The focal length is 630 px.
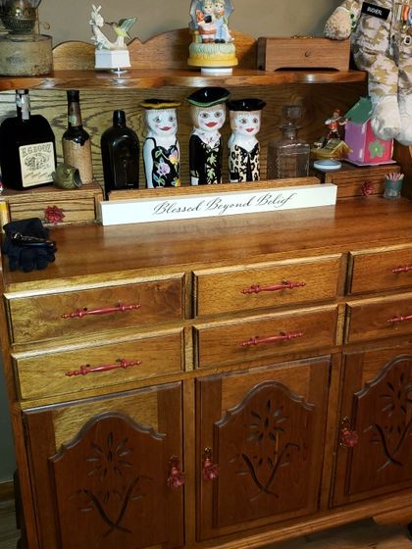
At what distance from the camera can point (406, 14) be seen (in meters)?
1.78

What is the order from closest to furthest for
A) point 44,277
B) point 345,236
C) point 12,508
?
point 44,277
point 345,236
point 12,508

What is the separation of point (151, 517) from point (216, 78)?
1145 millimetres

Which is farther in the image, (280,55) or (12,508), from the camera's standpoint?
(12,508)

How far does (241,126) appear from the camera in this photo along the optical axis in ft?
5.72

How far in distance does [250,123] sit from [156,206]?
0.36 metres

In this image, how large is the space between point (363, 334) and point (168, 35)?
0.96m

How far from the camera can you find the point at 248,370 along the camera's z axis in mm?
1604

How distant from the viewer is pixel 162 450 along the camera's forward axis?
1.60 meters

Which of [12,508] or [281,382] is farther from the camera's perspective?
[12,508]

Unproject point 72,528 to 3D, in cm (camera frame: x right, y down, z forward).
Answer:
(-34, 64, 159)

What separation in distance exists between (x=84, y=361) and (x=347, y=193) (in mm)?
944

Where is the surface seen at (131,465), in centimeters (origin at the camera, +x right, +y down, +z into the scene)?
(-19, 48, 158)

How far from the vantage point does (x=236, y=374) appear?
1594 millimetres

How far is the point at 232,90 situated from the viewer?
1837 millimetres

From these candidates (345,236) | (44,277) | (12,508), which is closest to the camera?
(44,277)

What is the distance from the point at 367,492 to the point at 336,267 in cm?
77

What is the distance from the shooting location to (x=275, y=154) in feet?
6.10

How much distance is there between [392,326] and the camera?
5.58 ft

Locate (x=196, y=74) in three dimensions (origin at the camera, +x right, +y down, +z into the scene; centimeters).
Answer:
(-2, -51, 160)

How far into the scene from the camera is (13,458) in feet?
7.03

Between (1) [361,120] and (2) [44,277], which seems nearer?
(2) [44,277]

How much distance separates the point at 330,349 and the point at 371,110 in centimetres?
71
